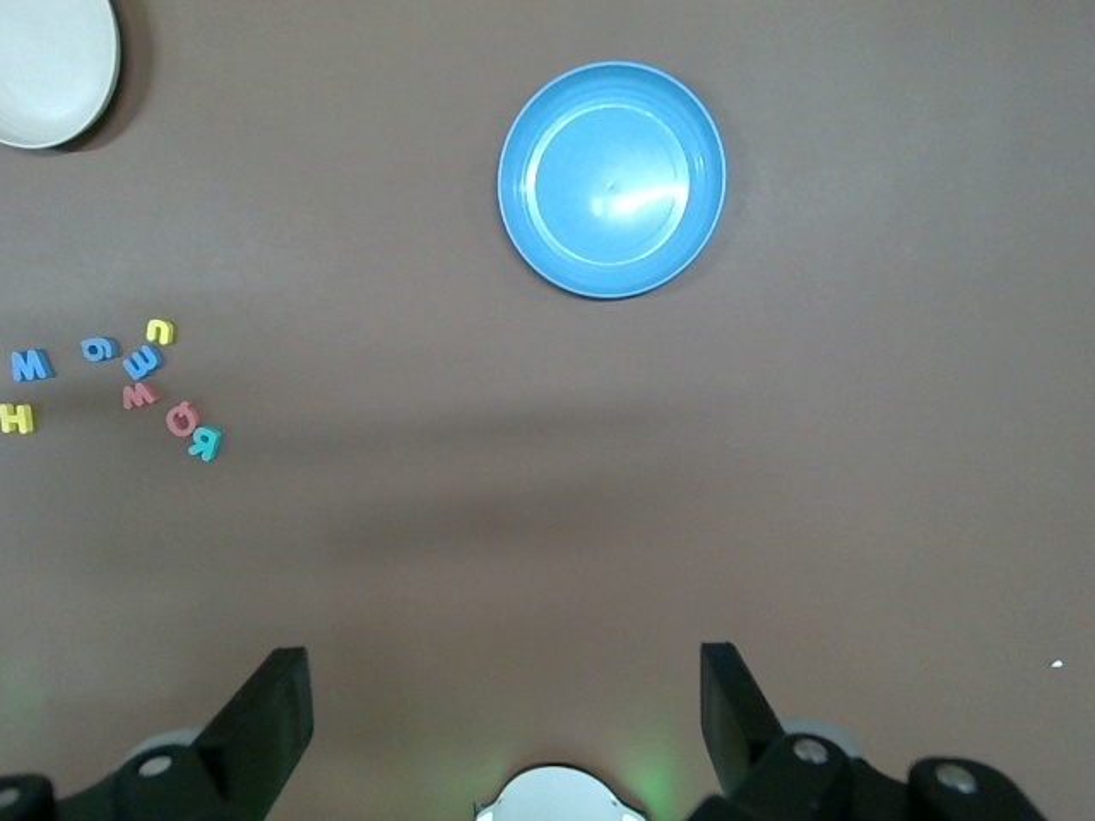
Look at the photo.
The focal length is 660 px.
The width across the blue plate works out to 19.5 cm.
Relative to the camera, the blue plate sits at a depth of 58.9 cm.
